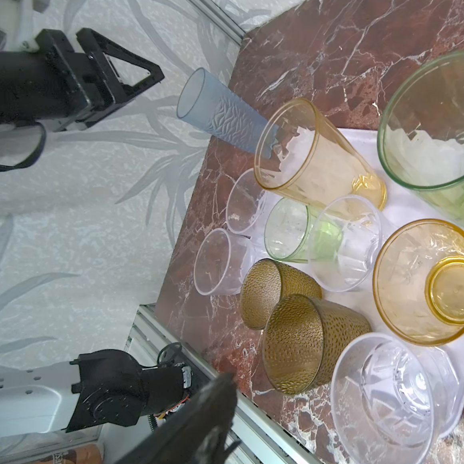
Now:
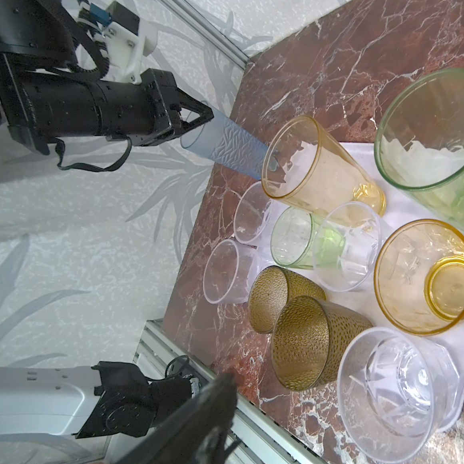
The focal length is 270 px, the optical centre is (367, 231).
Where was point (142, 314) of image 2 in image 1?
[135, 298]
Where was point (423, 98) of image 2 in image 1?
[433, 85]
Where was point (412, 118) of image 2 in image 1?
[419, 105]
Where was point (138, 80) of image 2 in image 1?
moved
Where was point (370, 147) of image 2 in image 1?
[372, 135]
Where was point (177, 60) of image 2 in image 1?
[168, 33]
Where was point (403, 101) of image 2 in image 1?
[411, 87]
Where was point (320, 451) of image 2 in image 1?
[312, 448]
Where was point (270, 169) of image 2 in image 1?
[264, 157]
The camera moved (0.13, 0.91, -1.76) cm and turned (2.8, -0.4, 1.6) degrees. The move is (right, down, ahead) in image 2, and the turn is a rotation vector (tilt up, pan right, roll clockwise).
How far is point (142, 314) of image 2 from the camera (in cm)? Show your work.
Match in image 1: (135, 298)
Lens distortion: small, but non-square pixels can throw off triangulation
Estimated depth ≈ 67.7 cm
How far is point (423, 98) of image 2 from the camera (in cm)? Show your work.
Match in image 1: (433, 85)
Lens distortion: small, but non-square pixels can throw off triangulation
Estimated depth ≈ 20.3 cm
